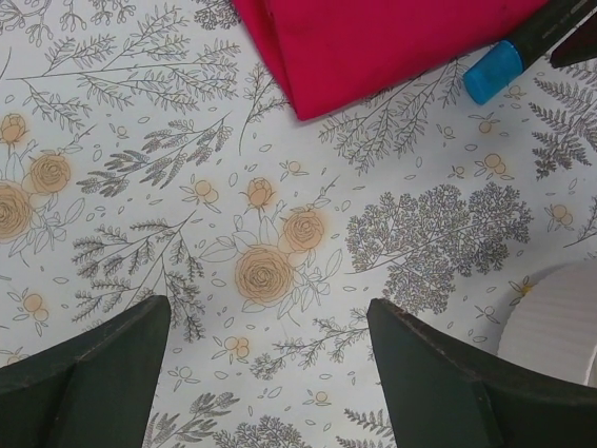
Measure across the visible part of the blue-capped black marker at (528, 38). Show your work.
Physical size ≈ 2.5 cm
Endpoints: (519, 27), (543, 55)
Size in the image = √((543 − 519)² + (55 − 27)²) = 37 px
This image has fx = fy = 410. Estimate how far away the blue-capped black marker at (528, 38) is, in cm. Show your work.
Depth = focal length × physical size / size in the image = 410 × 2.5 / 37 = 27.7 cm
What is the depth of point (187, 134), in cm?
28.0
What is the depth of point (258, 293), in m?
0.282
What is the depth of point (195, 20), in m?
0.280
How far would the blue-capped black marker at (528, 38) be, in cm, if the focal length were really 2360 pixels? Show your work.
Depth = focal length × physical size / size in the image = 2360 × 2.5 / 37 = 159.5 cm
